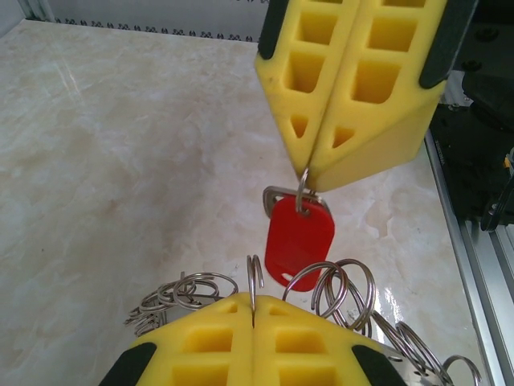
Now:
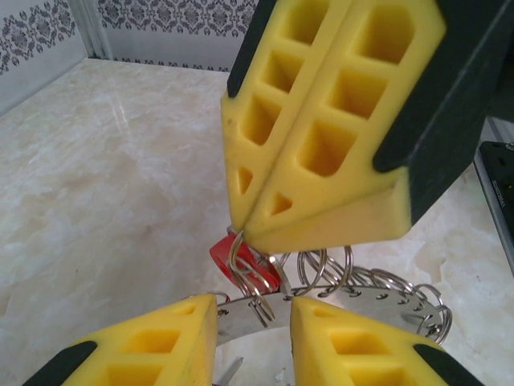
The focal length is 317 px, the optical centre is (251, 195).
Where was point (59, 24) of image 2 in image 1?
out of view
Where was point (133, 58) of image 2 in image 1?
[78, 19]
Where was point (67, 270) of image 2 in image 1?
[32, 250]
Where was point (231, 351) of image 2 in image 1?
hidden
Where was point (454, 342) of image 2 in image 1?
[396, 286]
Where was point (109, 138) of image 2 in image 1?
[61, 111]
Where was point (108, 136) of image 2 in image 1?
[59, 109]
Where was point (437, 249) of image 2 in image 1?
[385, 207]
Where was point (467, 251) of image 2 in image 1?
[410, 207]
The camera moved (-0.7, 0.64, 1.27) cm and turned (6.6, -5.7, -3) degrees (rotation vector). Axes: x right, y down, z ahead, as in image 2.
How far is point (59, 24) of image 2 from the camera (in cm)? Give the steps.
Match in image 1: out of view, so can't triangulate
Depth by eye ~ 62.5 cm
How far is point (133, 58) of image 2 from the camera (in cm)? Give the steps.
Match in image 1: (78, 19)
Lens distortion: small
With the camera's turn undone = (78, 19) rotated by (-6.6, 5.7, 3) degrees = (132, 64)
Shift in y = 64 - 58 = 6 px, too small to triangulate
Depth by eye ~ 71.9 cm
